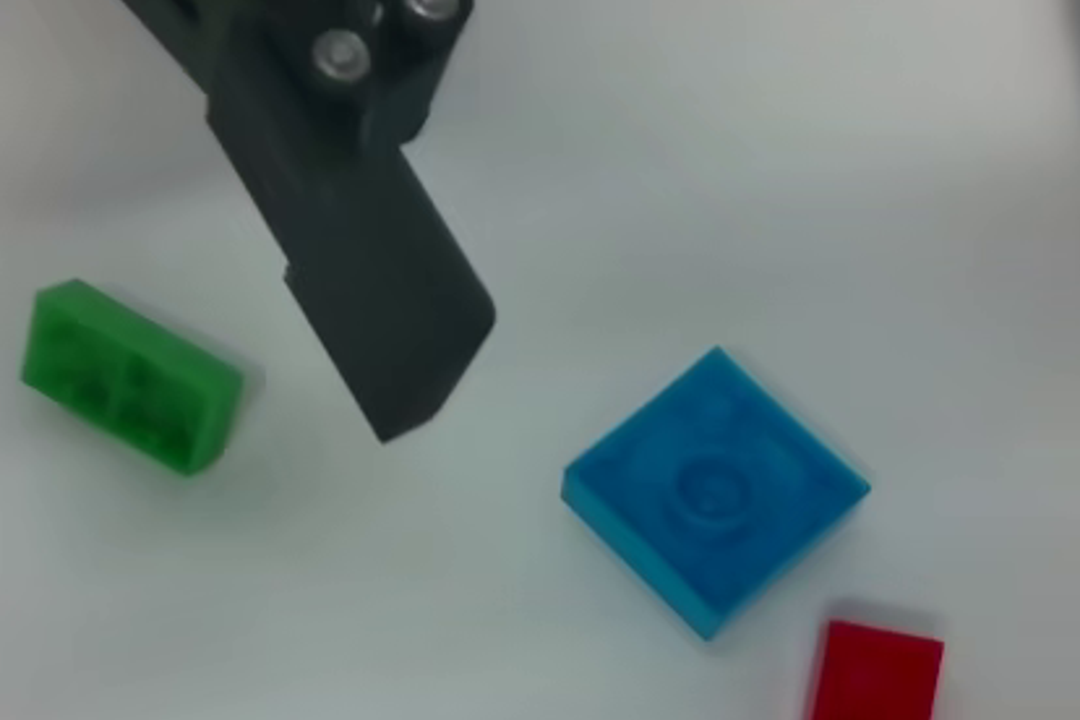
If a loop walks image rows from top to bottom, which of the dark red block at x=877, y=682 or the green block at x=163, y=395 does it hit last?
The dark red block
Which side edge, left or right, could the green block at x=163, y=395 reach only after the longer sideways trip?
Right
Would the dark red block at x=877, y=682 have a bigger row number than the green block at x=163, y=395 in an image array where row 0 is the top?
Yes
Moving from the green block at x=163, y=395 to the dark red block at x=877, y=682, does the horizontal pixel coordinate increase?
Yes
